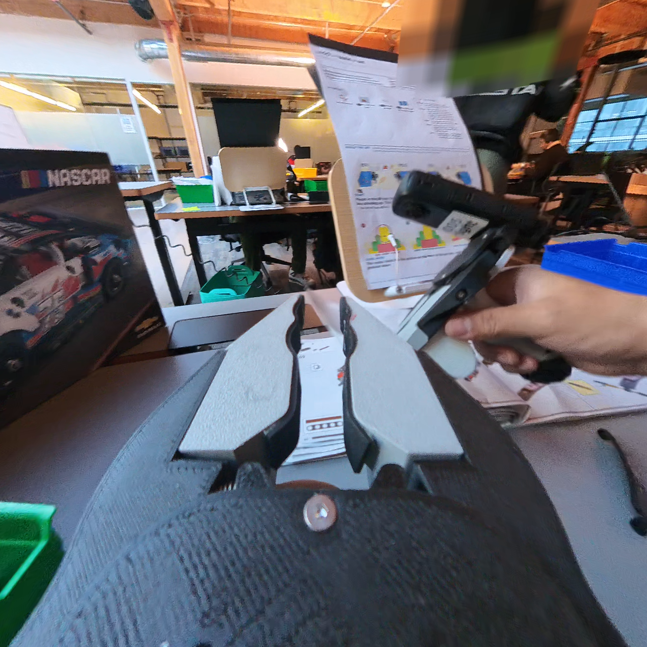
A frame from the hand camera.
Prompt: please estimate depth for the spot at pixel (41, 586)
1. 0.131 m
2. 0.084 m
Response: 1

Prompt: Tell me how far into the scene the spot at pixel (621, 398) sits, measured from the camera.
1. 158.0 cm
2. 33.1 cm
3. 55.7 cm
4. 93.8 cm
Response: 2

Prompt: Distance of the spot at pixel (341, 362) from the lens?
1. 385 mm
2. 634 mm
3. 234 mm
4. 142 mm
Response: 1

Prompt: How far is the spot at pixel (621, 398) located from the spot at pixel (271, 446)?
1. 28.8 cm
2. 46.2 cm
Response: 2

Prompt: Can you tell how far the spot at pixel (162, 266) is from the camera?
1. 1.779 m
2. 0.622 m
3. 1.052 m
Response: 1

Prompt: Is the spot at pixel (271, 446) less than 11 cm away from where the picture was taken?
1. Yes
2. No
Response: 1

